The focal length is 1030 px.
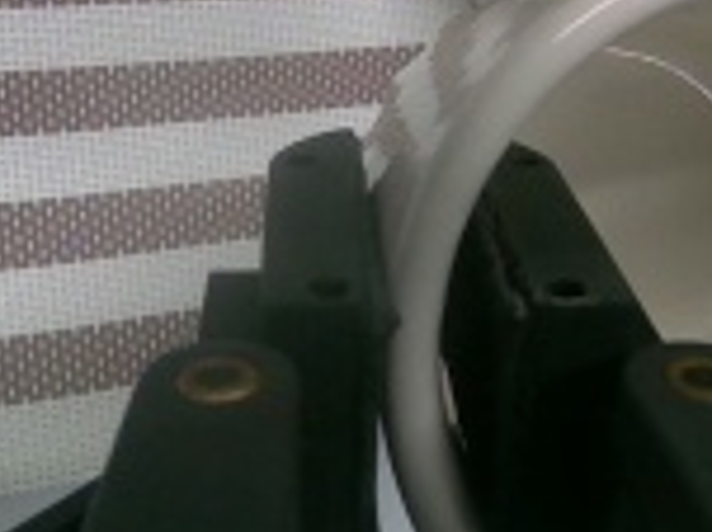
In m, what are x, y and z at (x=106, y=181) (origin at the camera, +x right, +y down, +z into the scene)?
(-0.044, -0.015, 0.179)

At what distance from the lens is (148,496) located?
0.204 feet

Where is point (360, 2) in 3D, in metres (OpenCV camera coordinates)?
(0.001, -0.053, 0.200)

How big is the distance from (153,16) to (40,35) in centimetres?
2.1

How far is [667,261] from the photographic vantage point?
0.177m

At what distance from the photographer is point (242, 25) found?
190 millimetres

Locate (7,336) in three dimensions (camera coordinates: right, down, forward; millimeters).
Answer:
(-59, 12, 173)

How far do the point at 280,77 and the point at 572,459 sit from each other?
125mm

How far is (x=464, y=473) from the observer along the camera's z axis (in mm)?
91

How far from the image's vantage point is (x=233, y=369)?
2.94 inches

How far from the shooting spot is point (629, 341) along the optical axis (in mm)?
80

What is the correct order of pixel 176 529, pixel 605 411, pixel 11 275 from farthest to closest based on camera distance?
1. pixel 11 275
2. pixel 605 411
3. pixel 176 529

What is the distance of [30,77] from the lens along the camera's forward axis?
17.4 cm

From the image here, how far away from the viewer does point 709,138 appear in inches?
6.76

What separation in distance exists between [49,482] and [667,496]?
0.130 meters

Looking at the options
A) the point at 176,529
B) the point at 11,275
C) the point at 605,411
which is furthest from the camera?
the point at 11,275

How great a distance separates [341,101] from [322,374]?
12.5 centimetres

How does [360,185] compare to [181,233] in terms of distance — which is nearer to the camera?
[360,185]

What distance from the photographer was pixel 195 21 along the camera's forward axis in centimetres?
18.6

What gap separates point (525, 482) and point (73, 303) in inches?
4.44

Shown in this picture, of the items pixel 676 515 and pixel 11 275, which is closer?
pixel 676 515
